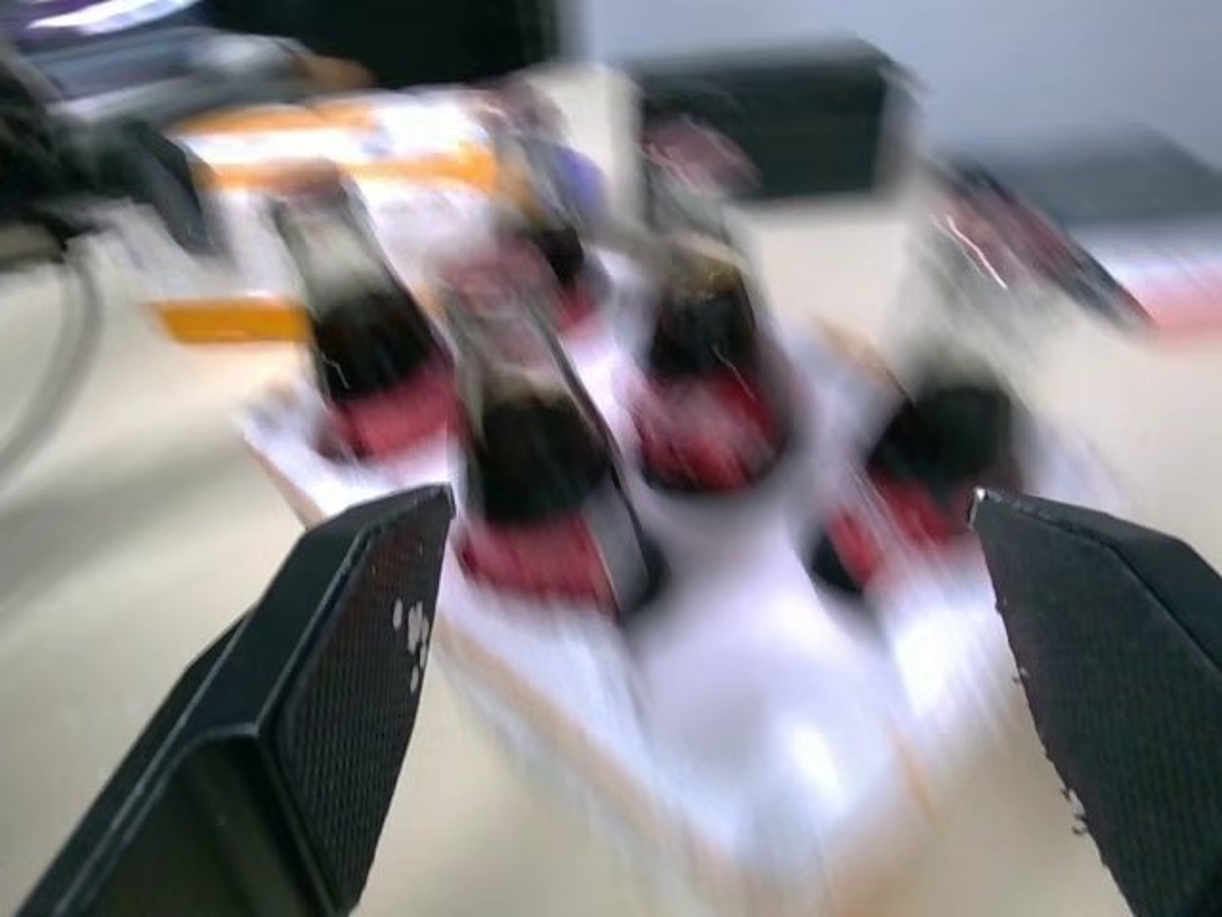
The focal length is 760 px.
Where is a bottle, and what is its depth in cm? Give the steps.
Position in the image: (384, 371)
Opposite edges: (334, 171), (399, 452)
Span in the image = sqrt((399 - 334)^2 + (452 - 171)^2) = 288 px
Actual span ≈ 9.7 cm
Distance = focal length * actual span / span in the image = 760 * 9.7 / 288 = 25.6 cm
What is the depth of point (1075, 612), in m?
0.078
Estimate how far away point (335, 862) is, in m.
0.065
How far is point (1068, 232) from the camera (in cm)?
47.2
